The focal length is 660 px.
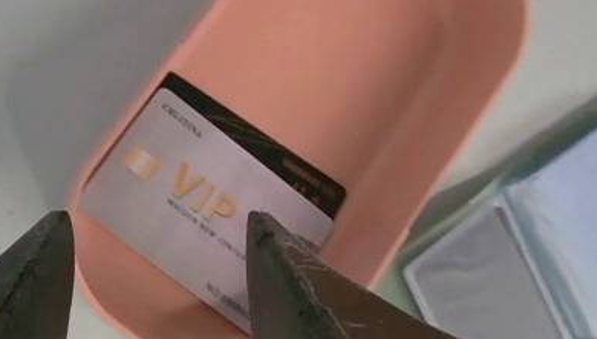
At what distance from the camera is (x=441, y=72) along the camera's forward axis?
0.930 ft

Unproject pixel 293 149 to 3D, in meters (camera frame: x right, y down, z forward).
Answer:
(-0.003, -0.008, 0.257)

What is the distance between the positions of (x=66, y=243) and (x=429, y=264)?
182 mm

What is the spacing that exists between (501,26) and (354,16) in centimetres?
5.4

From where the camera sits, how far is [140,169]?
233mm

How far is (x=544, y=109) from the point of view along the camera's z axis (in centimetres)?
31.2

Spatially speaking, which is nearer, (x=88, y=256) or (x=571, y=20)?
(x=88, y=256)

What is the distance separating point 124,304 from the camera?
0.729ft

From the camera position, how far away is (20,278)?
0.314 ft

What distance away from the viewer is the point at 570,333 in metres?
0.30

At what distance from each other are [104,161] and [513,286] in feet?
0.57

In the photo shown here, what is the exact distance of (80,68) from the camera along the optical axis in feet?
0.75

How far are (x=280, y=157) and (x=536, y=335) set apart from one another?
0.13 m

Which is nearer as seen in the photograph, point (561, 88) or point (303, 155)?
point (303, 155)

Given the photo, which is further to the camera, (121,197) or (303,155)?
(303,155)

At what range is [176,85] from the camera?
238 mm

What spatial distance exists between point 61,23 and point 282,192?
4.06 inches

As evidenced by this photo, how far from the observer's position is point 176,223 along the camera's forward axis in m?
0.24

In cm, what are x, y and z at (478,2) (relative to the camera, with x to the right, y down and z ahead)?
(6.9, -6.6, 27.6)

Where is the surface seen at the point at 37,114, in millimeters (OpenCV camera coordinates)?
(-93, -20, 223)

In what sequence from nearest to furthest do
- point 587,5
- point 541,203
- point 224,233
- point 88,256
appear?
point 88,256 < point 224,233 < point 541,203 < point 587,5

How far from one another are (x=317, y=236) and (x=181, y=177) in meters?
0.06

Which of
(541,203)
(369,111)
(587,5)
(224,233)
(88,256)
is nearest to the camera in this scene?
(88,256)
